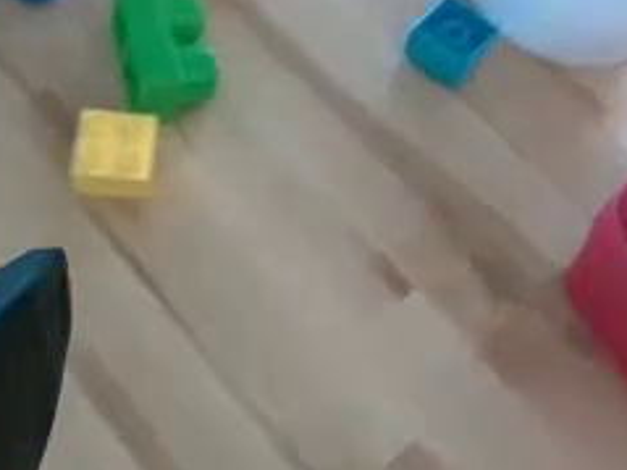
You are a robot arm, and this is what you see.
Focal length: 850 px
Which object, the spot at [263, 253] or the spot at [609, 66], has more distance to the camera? My answer is the spot at [609, 66].
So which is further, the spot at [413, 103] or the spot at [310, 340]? The spot at [413, 103] is deeper.
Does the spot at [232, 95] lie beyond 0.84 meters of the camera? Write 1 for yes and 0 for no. 0
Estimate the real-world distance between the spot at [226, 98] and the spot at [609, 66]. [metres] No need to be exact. About 0.20 meters apart.
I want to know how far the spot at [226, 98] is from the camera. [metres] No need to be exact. Close to 0.39 meters.
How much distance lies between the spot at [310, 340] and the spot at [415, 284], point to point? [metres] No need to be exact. About 0.05 meters apart.
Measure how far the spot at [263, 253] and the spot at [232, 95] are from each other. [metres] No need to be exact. Around 0.08 meters.
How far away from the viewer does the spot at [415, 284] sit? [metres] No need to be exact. About 0.37 meters.
